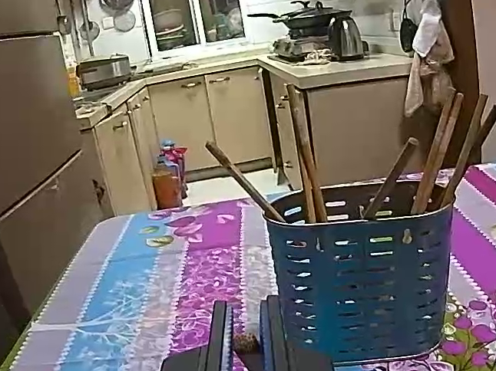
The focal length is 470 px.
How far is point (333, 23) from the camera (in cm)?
201.6
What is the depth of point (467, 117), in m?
1.54
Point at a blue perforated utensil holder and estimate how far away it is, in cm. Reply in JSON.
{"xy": [362, 290], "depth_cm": 36.2}
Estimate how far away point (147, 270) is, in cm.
62.1
